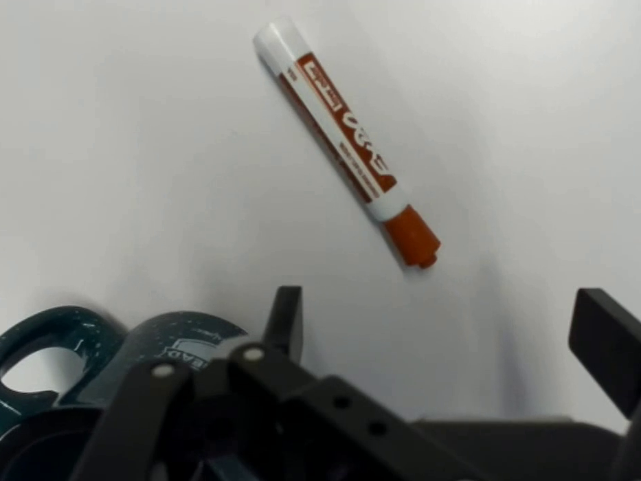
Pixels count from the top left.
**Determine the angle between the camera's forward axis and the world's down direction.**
19 degrees

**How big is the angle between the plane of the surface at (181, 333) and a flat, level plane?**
89 degrees

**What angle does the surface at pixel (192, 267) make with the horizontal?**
0 degrees

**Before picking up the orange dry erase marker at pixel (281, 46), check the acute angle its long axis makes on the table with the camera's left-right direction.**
53 degrees

